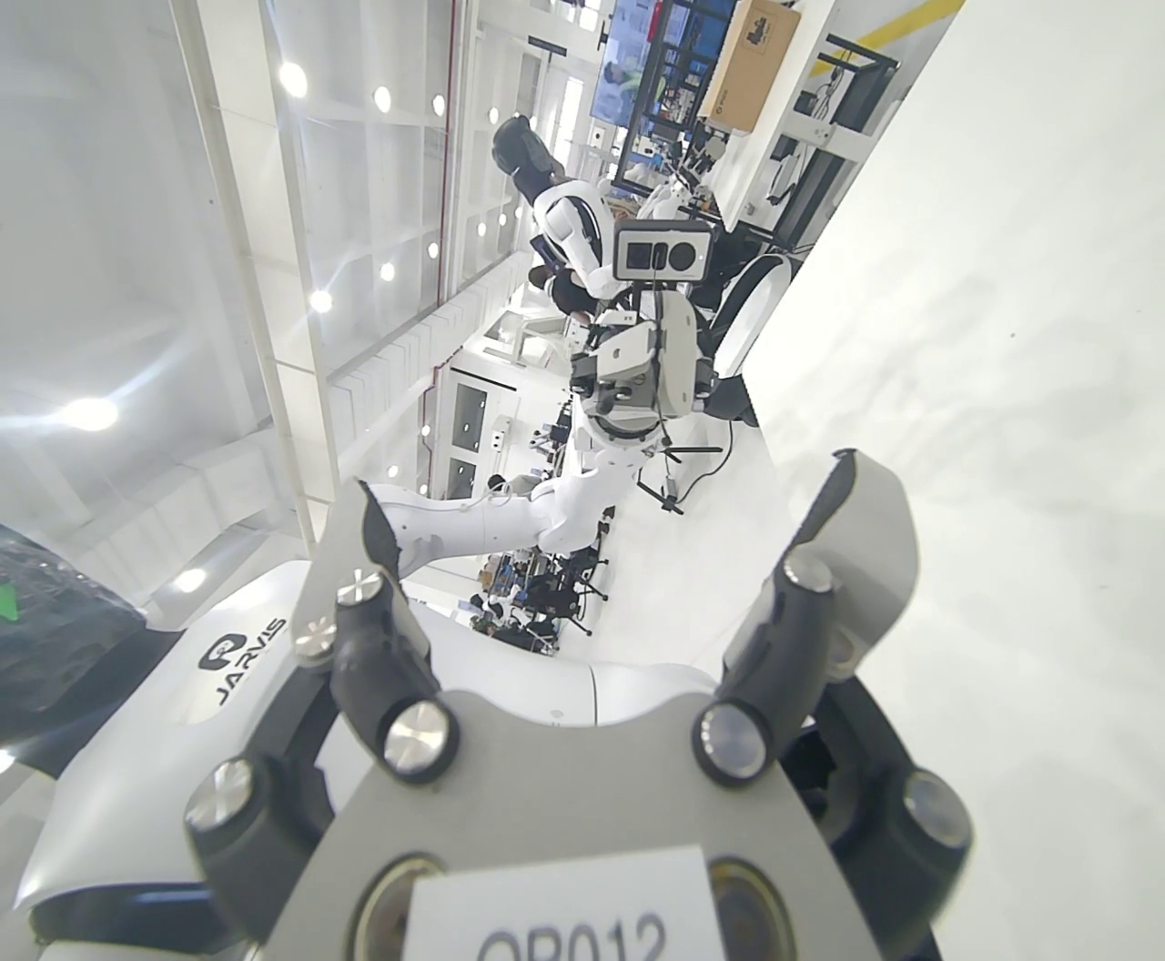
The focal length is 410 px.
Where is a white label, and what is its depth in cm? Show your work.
Location: (644, 905)
Opposite edges: (411, 903), (713, 903)
Size in the image = 713 - 411 = 302 px
Real size ≈ 3.3 cm
Distance from the camera = focal length · real size / size in the image = 410 · 3.3 / 302 = 4.5 cm
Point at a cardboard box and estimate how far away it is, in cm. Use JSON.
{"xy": [762, 28], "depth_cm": 121.3}
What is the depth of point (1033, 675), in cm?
17.3
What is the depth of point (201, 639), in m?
0.360
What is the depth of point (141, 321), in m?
3.092
